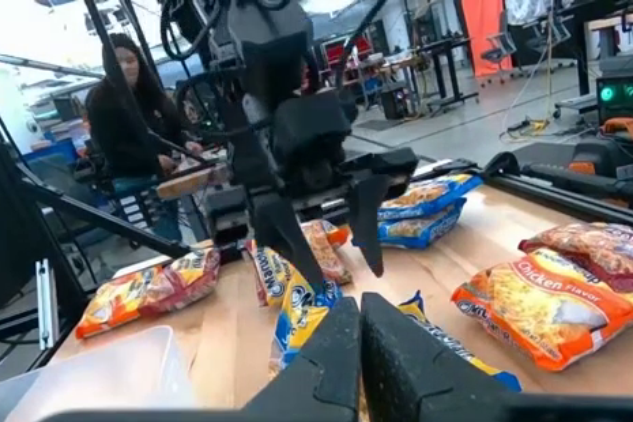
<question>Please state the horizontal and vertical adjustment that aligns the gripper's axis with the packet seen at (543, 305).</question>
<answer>160 mm to the right, 100 mm down</answer>
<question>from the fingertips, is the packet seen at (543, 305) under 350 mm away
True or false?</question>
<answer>True</answer>
